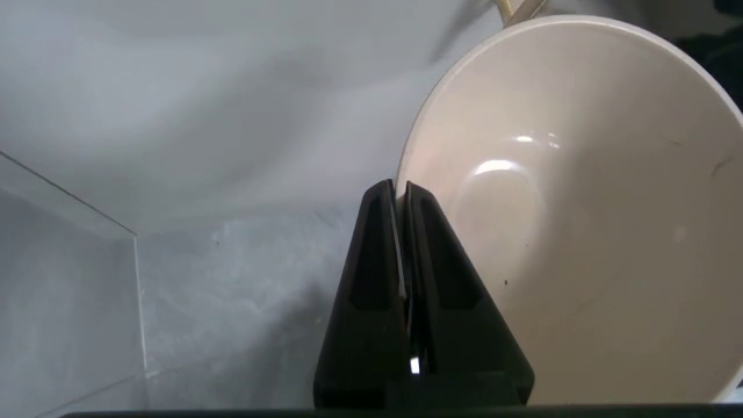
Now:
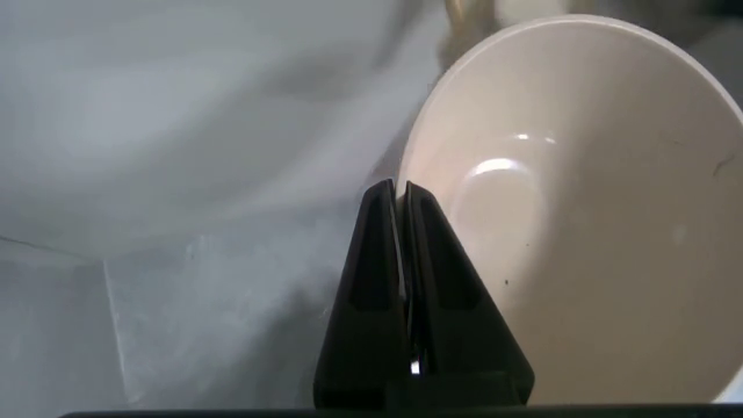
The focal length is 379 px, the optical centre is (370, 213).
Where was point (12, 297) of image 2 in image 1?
[67, 254]
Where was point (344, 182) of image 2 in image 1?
[372, 178]
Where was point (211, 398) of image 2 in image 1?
[224, 381]
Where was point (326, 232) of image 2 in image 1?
[345, 231]
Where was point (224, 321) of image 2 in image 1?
[242, 307]
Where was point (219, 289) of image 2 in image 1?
[240, 276]
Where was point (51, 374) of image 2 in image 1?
[90, 332]
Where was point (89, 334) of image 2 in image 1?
[119, 305]
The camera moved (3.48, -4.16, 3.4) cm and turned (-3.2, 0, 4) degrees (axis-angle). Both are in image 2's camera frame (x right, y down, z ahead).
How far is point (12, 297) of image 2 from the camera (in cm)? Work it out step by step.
Same point in image 1: (67, 254)
Lens distortion: small
With the camera's turn undone = (67, 254) rotated by (3.2, 0, -4) degrees = (72, 254)
Parallax in x = 72 - 12 = 60 px
Pixels from centre = 72 - 370 = -298 px
Depth = (focal length * move right - pixels from centre * move ahead) / parallax = (379 * 3.48 - (-298) * 3.4) / 60 = (1318.92 - (-1013.2)) / 60 = 2332.12 / 60 = 38.9 cm
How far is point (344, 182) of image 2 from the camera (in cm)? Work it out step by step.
Same point in image 1: (372, 178)
Lens distortion: small
With the camera's turn undone = (372, 178) rotated by (3.2, 0, -4) degrees = (369, 156)
Parallax in y = 156 - 182 = -26 px
Pixels from centre = 156 - 213 = -57 px
Depth = (focal length * move down - pixels from centre * move ahead) / parallax = (379 * (-4.16) - (-57) * 3.4) / (-26) = (-1576.64 - (-193.8)) / (-26) = -1382.84 / (-26) = 53.2 cm
